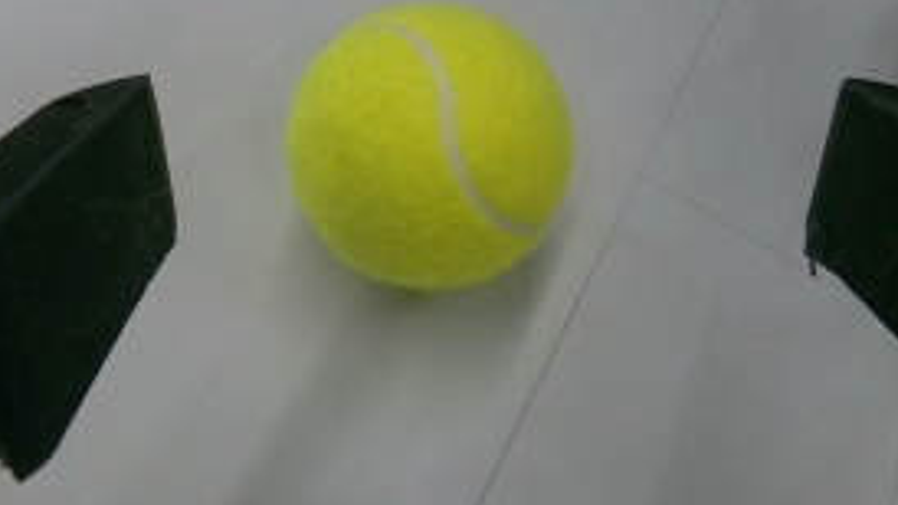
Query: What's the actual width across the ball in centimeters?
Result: I'd say 6.1 centimeters.
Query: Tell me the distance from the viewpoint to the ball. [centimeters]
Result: I'd estimate 13.9 centimeters.
